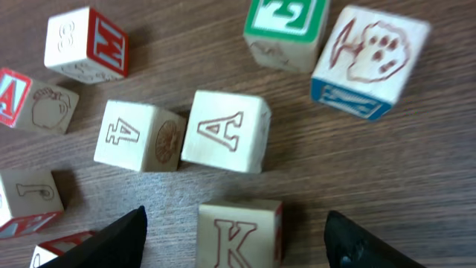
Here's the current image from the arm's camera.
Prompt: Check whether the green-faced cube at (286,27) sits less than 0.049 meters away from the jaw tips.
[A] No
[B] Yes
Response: A

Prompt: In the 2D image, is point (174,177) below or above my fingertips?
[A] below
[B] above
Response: B

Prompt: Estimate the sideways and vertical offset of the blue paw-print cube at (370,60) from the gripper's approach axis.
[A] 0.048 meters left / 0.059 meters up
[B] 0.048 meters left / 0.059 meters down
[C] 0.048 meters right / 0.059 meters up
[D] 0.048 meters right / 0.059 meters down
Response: C

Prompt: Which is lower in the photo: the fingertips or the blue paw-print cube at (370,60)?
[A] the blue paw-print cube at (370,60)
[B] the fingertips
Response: B

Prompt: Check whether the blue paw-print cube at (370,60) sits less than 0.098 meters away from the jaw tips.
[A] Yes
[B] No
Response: A

